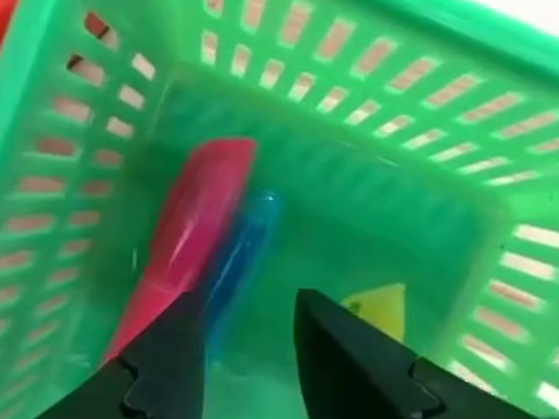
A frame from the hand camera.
### Compared with the jaws, is the pink marker seen at (x=194, y=229) on the left or the right?
(a) right
(b) left
b

### Looking at this wrist-camera photo, should the end effector go up or down to be pointed right at the pink marker seen at (x=194, y=229)?
(a) down
(b) up
b

### Give the straight-line distance between the blue marker seen at (x=242, y=253) and the tool tip.
2 cm

